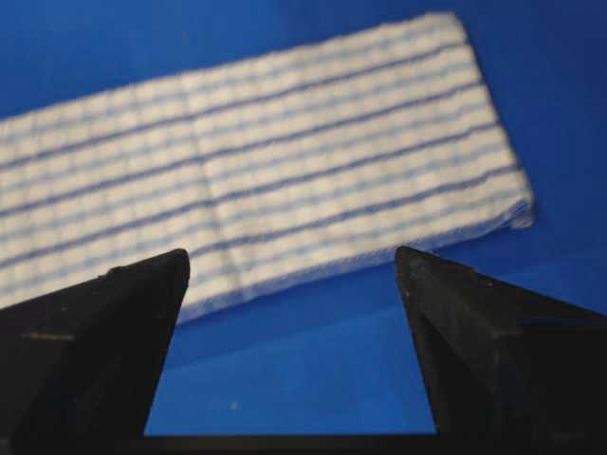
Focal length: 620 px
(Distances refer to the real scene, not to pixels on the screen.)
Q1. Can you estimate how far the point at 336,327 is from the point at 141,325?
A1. I get 18.8cm.

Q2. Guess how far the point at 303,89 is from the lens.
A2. 35.1cm, roughly.

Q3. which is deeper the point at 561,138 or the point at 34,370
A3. Farther: the point at 561,138

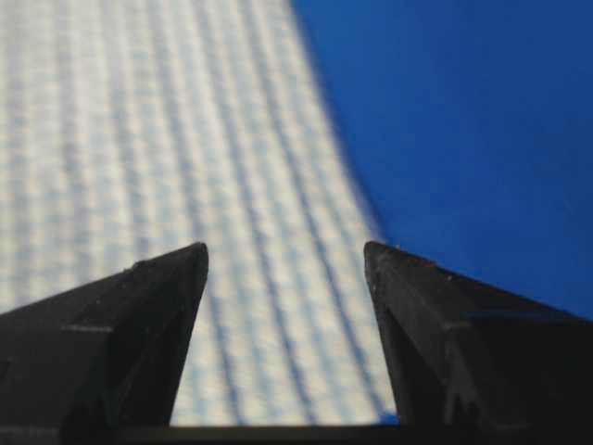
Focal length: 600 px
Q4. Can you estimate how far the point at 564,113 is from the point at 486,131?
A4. I get 4.8cm.

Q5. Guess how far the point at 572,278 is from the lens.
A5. 27.8cm, roughly.

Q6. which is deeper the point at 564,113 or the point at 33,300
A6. Farther: the point at 564,113

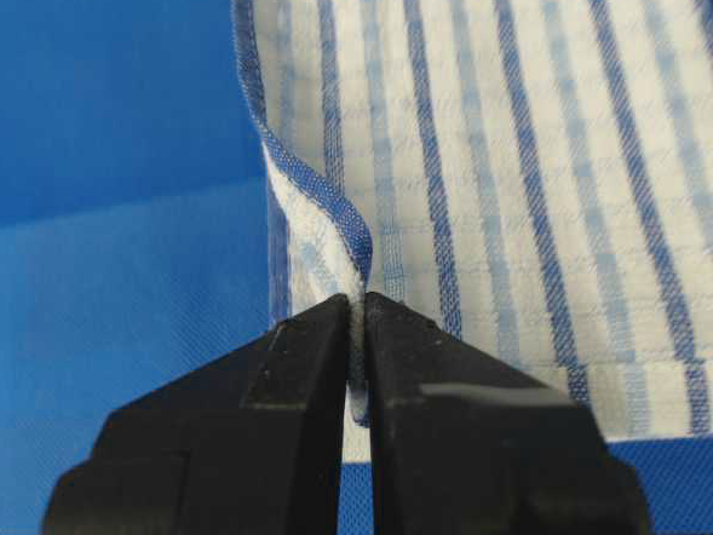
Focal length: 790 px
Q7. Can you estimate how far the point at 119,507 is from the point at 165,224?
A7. I get 16.8cm.

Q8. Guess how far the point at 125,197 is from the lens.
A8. 24.4cm, roughly.

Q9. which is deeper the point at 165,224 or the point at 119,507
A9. Farther: the point at 165,224

